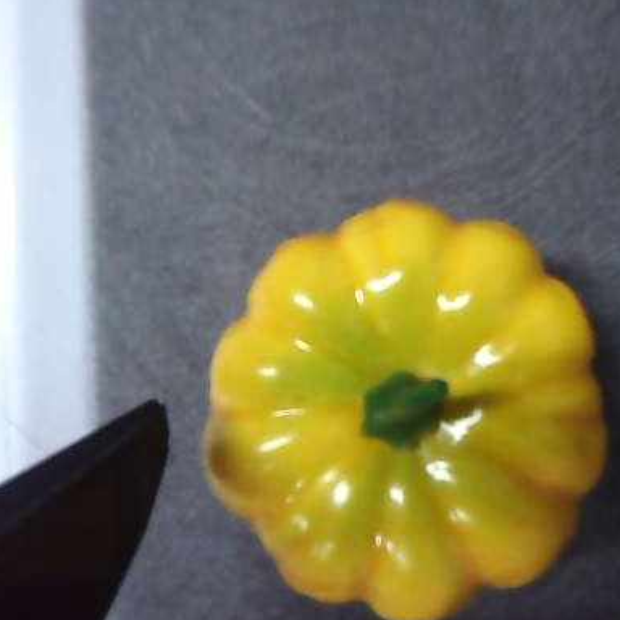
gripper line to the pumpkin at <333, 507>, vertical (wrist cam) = Down: 0.4 in
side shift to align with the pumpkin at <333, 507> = Left: 0.6 in
